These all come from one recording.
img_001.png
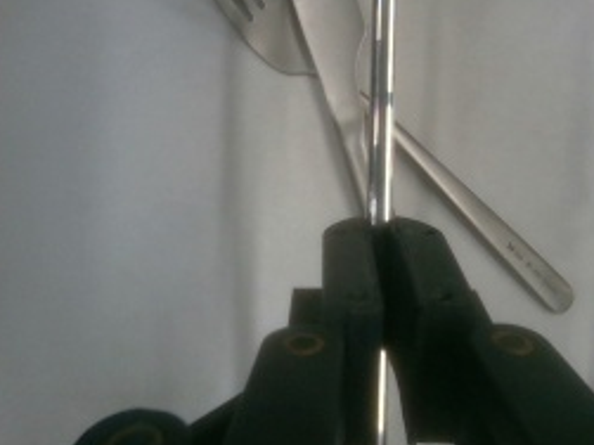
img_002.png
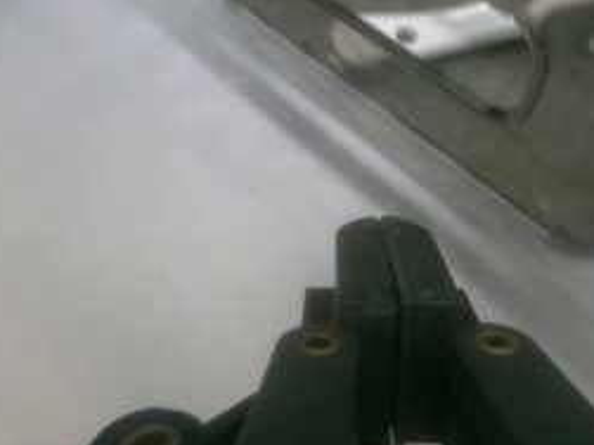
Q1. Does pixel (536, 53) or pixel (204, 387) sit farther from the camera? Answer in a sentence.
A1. Of pixel (536, 53) and pixel (204, 387), the one with the larger depth is pixel (204, 387).

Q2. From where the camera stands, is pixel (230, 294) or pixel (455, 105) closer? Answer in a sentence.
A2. Looking at pixel (230, 294) and pixel (455, 105), what sits nearer the lens is pixel (455, 105).

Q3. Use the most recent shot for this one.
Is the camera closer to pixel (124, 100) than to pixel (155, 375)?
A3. no

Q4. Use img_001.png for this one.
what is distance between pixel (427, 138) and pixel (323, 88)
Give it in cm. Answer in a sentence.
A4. The segment joining pixel (427, 138) and pixel (323, 88) has a length of 4.2 cm.

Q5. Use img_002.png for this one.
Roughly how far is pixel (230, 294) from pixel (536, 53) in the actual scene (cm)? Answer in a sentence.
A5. In the real scene, pixel (230, 294) and pixel (536, 53) are separated by 9.3 cm, point to point.

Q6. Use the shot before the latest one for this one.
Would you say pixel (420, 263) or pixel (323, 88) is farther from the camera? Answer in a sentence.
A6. Of pixel (420, 263) and pixel (323, 88), the more distant from the viewpoint is pixel (323, 88).

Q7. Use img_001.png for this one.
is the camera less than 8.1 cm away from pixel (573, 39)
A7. no

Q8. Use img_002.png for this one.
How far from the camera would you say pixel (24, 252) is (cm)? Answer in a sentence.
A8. The camera's distance to pixel (24, 252) comes out to 15.3 cm.

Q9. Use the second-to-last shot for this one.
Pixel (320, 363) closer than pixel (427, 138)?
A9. yes

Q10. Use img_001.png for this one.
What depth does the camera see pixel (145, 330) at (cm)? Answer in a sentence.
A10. Looking through the camera, pixel (145, 330) is about 16.9 cm away.

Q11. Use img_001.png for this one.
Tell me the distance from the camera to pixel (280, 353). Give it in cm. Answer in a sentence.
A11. The z-distance from the camera to pixel (280, 353) is 6.3 cm.

